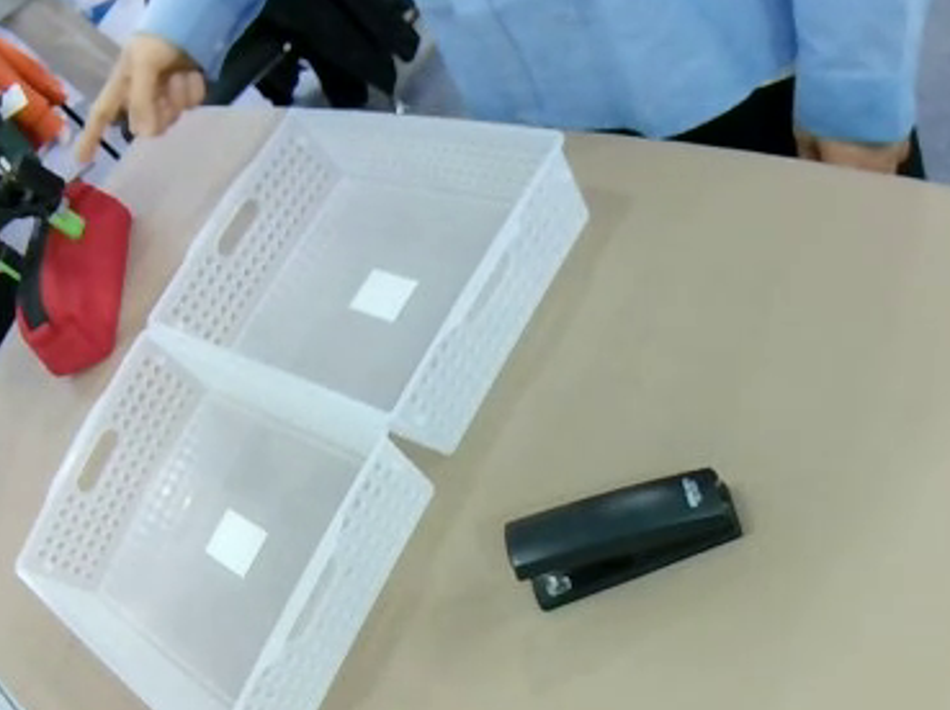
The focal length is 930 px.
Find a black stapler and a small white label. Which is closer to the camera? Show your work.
Black stapler: at (590, 546), depth: about 46.5 cm
Small white label: at (235, 546), depth: about 61.8 cm
Compare the depths: 46.5 < 61.8
Closer to the camera: black stapler
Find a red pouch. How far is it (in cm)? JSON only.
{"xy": [68, 302], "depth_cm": 73.6}
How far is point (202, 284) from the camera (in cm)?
67.0
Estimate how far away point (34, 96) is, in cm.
157.2
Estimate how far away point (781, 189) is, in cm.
56.7
